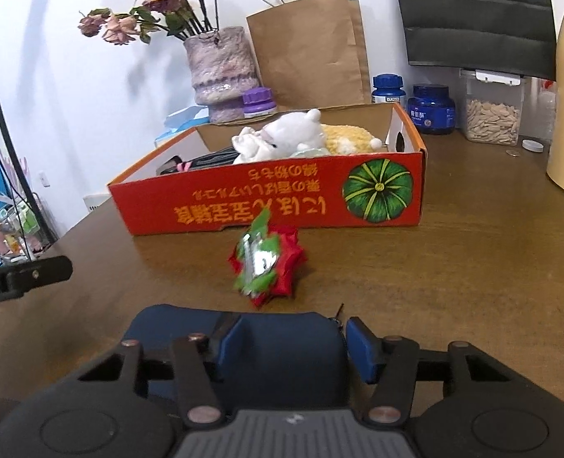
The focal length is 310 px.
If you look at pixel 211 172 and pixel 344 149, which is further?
pixel 344 149

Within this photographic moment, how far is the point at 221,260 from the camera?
266 mm

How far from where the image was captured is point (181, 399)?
5.9 centimetres

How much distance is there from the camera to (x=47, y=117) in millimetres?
972

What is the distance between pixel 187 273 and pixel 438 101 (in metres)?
0.474

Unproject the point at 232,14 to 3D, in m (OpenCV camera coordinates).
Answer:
(-0.113, -0.472, 0.548)

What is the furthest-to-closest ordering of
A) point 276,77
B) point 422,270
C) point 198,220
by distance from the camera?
1. point 276,77
2. point 198,220
3. point 422,270

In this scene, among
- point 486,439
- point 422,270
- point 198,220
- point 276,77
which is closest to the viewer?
point 486,439

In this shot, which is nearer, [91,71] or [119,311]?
[119,311]

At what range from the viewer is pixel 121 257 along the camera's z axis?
31.1 centimetres

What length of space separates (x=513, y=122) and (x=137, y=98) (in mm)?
908

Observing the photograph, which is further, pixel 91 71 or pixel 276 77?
pixel 91 71

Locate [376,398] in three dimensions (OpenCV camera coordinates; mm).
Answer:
(21, 38, 59)

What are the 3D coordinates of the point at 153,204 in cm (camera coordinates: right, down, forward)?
(-13.7, -2.8, 30.7)

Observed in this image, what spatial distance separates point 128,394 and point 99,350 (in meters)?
0.186

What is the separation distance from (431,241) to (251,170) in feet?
0.535

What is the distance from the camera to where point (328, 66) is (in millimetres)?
479

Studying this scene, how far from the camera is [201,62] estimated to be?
508 millimetres

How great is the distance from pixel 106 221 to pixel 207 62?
33.7 centimetres

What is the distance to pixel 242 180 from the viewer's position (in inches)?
10.47

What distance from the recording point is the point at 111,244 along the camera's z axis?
13.61 inches

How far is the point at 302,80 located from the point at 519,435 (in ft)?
1.873

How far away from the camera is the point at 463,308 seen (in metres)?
0.171
